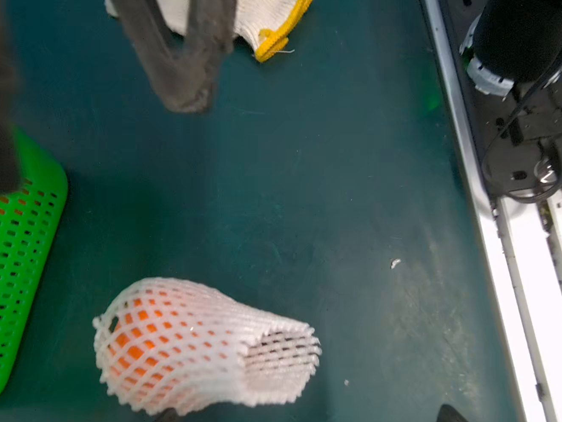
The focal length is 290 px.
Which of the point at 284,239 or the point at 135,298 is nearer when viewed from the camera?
the point at 135,298

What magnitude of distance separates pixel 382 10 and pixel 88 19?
0.916 feet

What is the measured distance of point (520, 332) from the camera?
0.162 metres

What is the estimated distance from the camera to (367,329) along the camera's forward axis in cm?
18.3

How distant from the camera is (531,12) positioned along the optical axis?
0.499 feet

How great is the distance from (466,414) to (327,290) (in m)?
0.113

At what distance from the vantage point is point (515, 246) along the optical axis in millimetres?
178

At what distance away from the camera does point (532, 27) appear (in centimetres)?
15.5

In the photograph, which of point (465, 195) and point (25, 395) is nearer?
point (465, 195)

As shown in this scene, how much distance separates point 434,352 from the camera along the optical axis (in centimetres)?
17.0

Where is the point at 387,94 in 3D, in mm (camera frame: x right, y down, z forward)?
(86, -85, 231)

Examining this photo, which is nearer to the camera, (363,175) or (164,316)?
(164,316)

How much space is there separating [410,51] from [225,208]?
190mm

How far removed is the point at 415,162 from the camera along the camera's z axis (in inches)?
8.29

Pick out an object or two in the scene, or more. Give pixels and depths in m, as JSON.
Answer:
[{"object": "green mat", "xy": [302, 194], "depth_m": 0.221}]

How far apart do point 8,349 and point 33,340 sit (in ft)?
0.052

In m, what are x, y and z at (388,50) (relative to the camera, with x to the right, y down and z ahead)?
(0.090, -0.121, 0.243)

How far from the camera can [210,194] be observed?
237 millimetres
